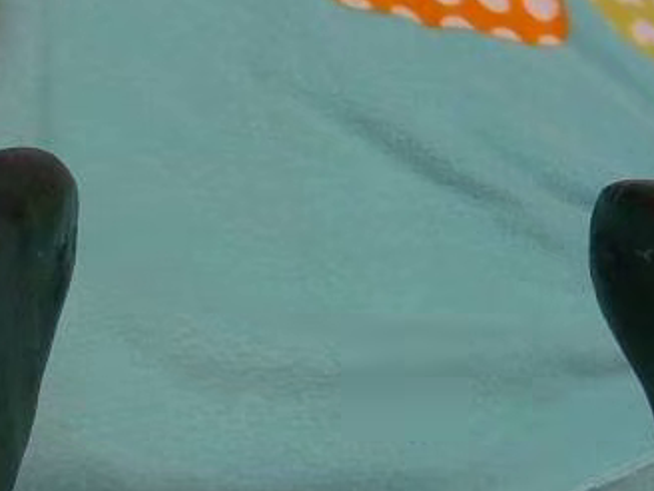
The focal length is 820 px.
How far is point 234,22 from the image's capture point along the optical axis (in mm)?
327

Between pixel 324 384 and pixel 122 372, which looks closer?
pixel 122 372

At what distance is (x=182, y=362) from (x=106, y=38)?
127 millimetres

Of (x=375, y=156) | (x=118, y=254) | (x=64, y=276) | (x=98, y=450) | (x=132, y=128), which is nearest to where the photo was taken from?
(x=64, y=276)

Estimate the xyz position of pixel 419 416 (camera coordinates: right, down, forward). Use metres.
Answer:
(0.031, 0.056, 0.280)

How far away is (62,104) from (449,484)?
0.182 m

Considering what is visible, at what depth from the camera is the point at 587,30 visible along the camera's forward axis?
1.388ft

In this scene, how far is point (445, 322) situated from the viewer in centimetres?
30.0

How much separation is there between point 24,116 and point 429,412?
0.545 feet

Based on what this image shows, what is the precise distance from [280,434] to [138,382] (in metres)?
0.047

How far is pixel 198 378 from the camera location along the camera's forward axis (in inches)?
10.09

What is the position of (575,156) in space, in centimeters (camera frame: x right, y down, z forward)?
(11.3, -4.1, 37.2)

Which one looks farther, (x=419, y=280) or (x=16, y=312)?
(x=419, y=280)

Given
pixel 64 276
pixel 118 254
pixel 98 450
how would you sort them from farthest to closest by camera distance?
1. pixel 118 254
2. pixel 98 450
3. pixel 64 276

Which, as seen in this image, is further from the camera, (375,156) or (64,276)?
(375,156)

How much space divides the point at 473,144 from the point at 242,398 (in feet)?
0.511

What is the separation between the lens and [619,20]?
44.0 cm

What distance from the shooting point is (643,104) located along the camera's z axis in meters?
0.413

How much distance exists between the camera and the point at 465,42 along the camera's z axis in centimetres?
37.9

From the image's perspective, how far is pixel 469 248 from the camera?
32.1 centimetres

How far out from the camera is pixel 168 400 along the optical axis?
251 mm

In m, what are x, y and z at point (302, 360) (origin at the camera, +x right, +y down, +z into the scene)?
(-0.008, 0.037, 0.272)

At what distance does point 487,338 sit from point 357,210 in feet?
0.216
